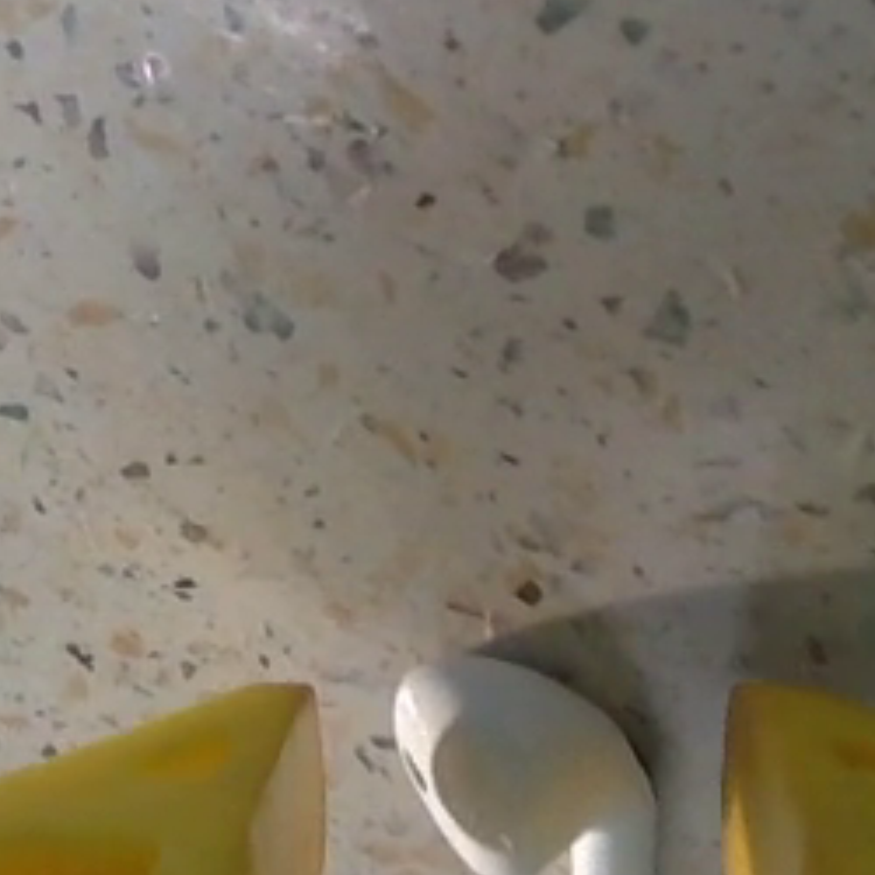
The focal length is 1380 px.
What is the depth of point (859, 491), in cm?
8.7
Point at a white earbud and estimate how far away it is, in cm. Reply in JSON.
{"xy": [523, 771], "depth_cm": 9.3}
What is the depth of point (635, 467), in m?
0.090
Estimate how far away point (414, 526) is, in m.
0.097
